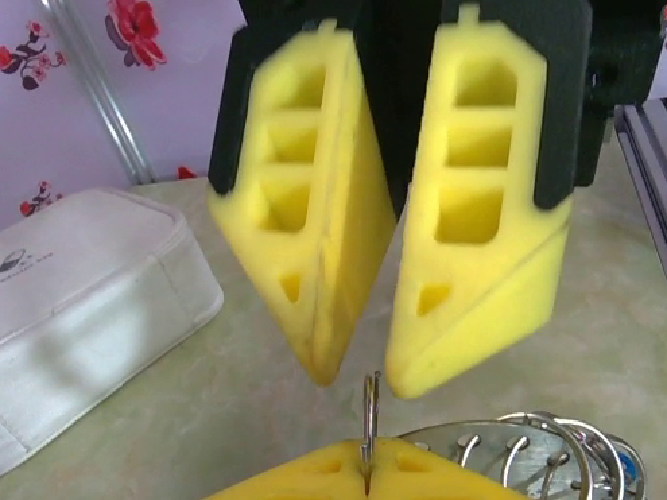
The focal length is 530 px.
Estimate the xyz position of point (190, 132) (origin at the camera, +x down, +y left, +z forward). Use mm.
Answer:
(-184, 224, 852)

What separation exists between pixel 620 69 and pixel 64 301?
0.403 metres

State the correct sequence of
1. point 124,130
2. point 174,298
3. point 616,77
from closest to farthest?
point 616,77 → point 174,298 → point 124,130

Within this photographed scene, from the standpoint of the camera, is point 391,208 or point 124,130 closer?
point 391,208

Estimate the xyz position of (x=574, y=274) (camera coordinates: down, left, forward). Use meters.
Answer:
(0.019, -0.191, 0.409)

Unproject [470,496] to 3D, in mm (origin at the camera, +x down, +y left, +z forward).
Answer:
(33, -19, 69)

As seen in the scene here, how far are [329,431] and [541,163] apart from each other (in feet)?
0.980

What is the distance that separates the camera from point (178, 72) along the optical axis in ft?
2.616

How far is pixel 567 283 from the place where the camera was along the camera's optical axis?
40.2cm

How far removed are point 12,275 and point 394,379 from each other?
464mm

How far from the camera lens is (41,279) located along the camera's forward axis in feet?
1.442

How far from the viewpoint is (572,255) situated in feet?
1.408

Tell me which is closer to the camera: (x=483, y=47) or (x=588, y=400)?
(x=483, y=47)

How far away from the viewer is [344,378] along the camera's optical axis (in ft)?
1.264

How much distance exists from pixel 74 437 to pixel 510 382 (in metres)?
0.328

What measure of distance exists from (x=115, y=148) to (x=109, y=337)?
0.532 m

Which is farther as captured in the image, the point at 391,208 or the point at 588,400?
the point at 588,400

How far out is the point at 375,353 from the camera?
397 mm

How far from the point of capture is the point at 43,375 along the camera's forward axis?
397 millimetres

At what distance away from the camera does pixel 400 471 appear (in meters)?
0.077

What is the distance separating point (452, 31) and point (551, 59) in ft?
0.060

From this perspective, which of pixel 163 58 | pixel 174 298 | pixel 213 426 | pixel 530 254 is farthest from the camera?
pixel 163 58

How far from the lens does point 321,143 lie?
0.097 m
